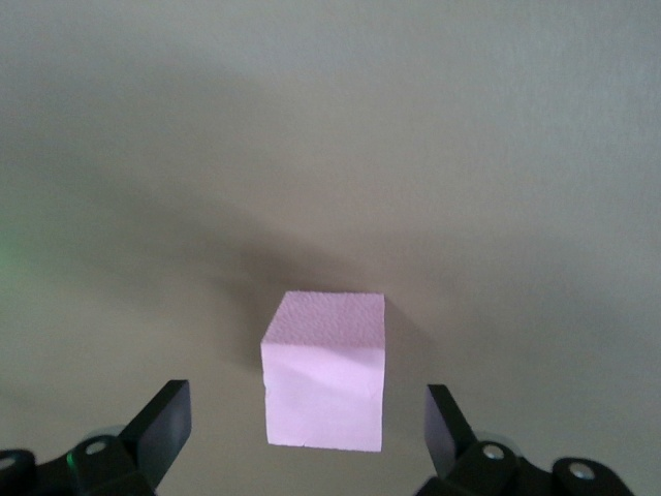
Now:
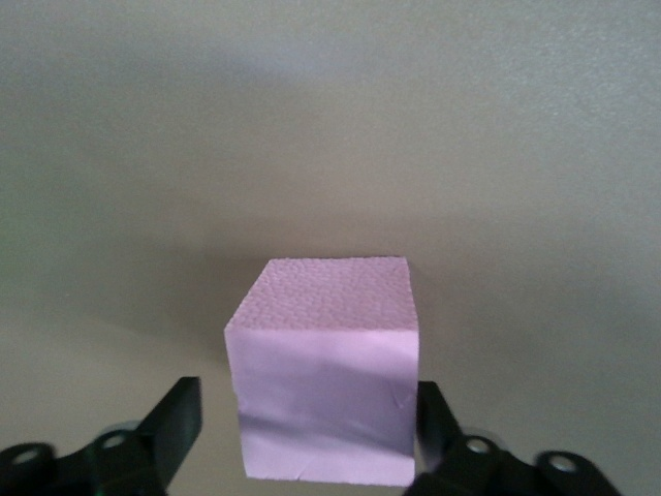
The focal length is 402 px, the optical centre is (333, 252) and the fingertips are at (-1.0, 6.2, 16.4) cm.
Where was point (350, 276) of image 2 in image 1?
[343, 308]
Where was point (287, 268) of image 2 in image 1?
[299, 299]
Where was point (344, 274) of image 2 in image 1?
[339, 306]
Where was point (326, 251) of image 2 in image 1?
[328, 286]
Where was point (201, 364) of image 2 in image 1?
[243, 366]
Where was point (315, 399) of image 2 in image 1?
[317, 392]
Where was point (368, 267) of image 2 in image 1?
[356, 301]
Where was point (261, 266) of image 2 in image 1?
[281, 295]
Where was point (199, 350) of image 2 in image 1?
[243, 357]
